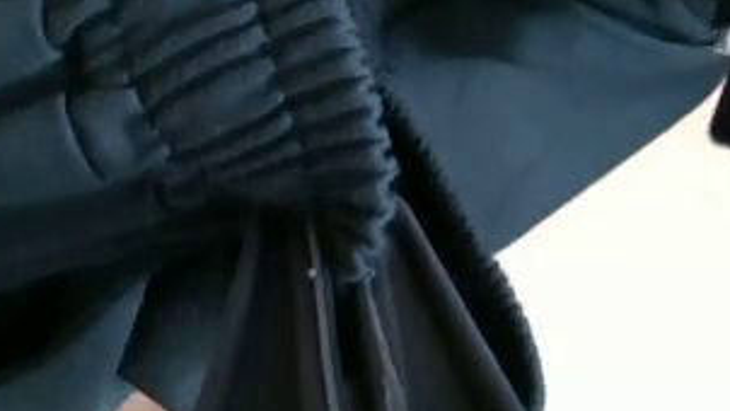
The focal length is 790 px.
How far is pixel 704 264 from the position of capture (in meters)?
1.325

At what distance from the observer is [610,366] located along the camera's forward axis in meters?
1.256

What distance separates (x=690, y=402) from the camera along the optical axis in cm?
126.0

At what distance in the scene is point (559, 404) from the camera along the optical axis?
1225 millimetres

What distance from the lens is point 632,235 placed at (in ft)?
4.329

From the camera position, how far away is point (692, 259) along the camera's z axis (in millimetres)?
1324

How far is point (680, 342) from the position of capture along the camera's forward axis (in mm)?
1285

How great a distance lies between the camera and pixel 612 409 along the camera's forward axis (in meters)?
1.238

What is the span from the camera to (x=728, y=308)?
51.65 inches
